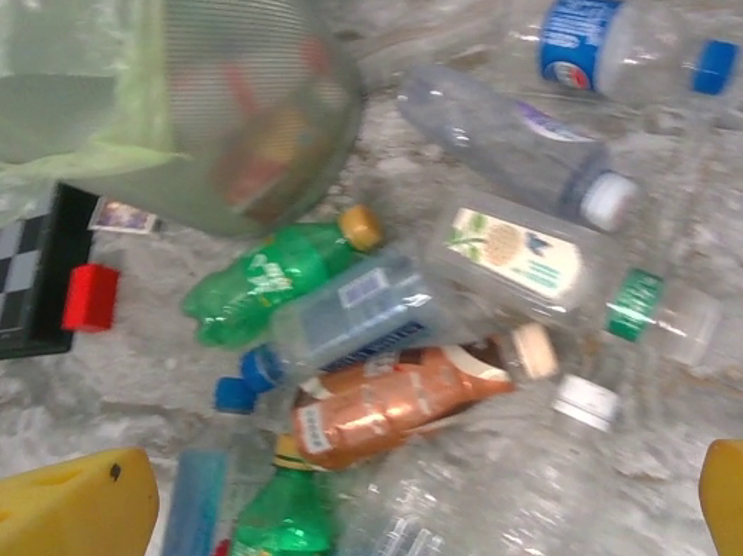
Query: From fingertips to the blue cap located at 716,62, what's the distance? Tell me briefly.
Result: About 12.6 in straight-line.
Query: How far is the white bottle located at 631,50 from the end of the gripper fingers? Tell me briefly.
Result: Roughly 12.6 in.
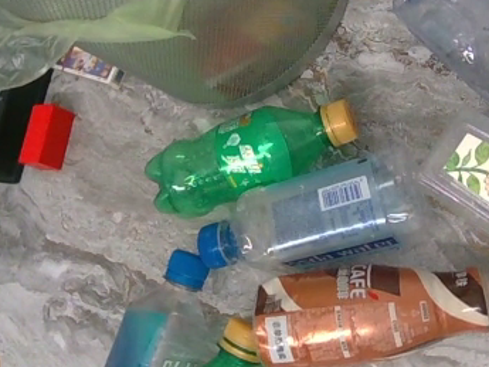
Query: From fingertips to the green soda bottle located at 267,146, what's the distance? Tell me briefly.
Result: About 11.4 in straight-line.
